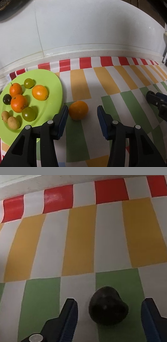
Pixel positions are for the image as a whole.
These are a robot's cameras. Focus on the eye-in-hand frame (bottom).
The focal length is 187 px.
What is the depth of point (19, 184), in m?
0.237
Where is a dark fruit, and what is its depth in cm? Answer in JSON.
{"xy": [108, 308], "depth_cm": 12.0}
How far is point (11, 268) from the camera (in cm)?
18.0
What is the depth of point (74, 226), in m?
0.212
